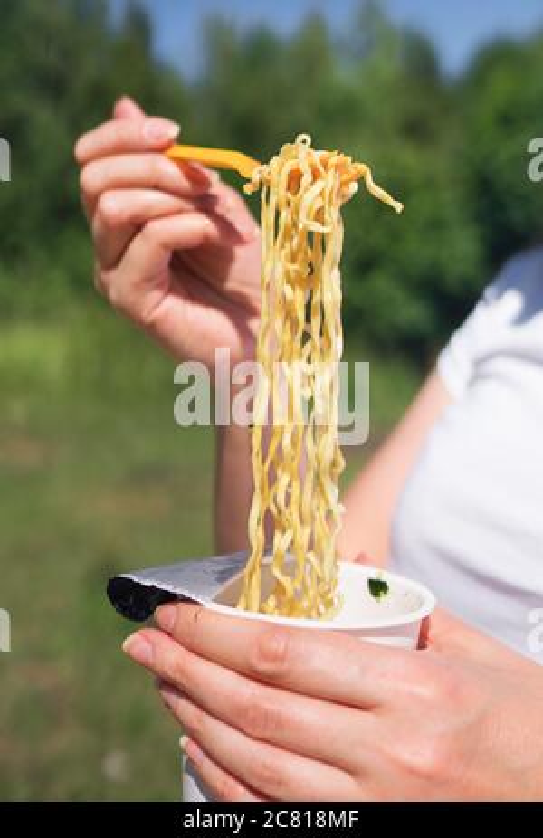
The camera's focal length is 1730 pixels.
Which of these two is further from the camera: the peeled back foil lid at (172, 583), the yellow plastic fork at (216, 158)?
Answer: yellow plastic fork
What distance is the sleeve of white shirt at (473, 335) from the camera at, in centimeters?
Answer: 97.6
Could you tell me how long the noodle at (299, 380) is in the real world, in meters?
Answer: 0.202
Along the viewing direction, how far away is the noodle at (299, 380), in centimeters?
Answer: 73.3
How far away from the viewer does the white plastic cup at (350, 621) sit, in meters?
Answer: 0.693
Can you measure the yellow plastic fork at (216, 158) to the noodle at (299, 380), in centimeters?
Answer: 13.8
